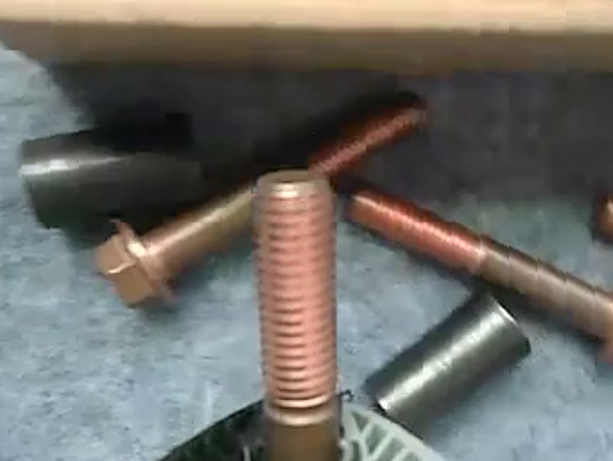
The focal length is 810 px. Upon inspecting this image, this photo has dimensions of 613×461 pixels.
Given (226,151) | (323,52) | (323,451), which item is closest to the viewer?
(323,451)

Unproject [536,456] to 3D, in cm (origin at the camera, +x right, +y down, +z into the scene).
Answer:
(5.7, 5.5, 19.4)

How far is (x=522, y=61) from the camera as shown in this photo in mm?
174

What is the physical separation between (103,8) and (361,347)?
0.095 m

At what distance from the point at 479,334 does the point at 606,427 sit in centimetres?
4.8

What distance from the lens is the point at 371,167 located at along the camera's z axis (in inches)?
7.34

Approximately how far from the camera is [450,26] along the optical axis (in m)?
0.134

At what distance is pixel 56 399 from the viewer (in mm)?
178

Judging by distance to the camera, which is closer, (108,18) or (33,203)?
(108,18)

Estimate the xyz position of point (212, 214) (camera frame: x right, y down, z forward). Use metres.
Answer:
(-0.020, -0.003, 0.174)

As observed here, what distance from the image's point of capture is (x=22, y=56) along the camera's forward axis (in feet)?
0.575

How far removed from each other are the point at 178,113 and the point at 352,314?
0.059m

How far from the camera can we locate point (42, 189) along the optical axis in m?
0.163

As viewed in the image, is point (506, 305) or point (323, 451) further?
point (506, 305)

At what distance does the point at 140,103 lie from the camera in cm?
17.9

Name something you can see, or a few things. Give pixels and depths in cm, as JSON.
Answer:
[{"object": "bolt", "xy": [294, 329], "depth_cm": 11.6}]

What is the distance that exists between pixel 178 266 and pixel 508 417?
88mm

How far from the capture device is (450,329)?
180 mm
